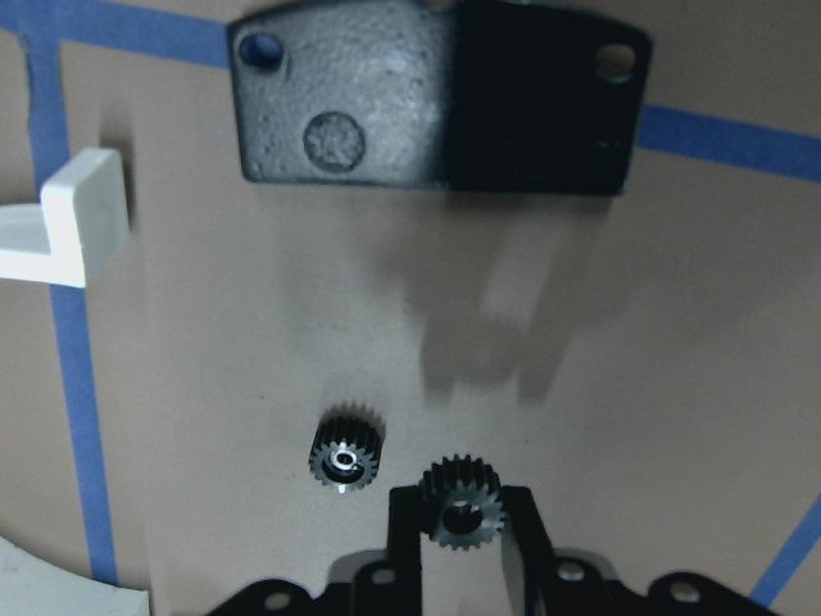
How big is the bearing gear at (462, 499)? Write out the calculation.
True size ≈ 2.3 cm
Edges: (458, 455), (467, 549)
Apparent size = √((467 - 458)² + (549 - 455)²) = 94 px
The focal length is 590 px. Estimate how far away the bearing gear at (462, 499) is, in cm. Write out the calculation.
Distance from the camera = focal length × true size / apparent size = 590 × 2.3 / 94 = 14.4 cm
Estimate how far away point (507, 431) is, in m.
0.186
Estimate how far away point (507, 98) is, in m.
0.128
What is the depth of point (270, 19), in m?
0.122
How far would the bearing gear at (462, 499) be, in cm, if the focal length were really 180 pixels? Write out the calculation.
Distance from the camera = focal length × true size / apparent size = 180 × 2.3 / 94 = 4.4 cm
